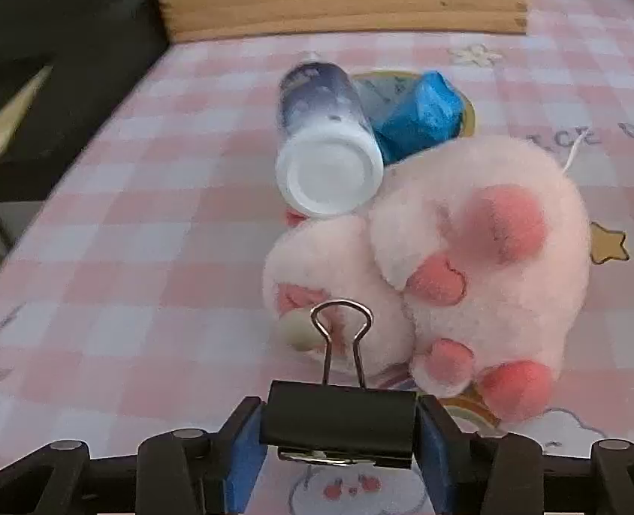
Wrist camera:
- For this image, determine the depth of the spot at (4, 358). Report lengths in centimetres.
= 22.6
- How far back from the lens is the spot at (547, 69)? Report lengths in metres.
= 0.338
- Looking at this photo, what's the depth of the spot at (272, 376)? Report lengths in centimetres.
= 20.3
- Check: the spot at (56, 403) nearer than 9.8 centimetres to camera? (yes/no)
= No.
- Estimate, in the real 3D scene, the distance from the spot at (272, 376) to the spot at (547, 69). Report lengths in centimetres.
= 27.6
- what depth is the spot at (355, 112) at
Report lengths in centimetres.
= 17.8
